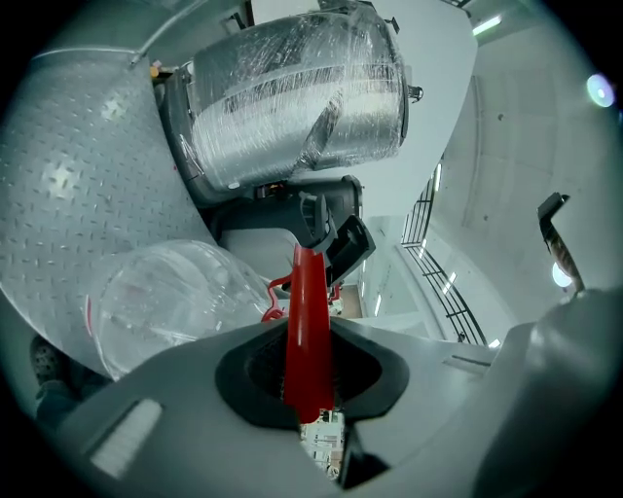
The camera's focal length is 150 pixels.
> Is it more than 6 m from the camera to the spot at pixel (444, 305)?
No
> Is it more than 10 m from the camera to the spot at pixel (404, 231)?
No
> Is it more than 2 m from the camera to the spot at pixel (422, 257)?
Yes
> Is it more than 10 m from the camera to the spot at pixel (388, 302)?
No
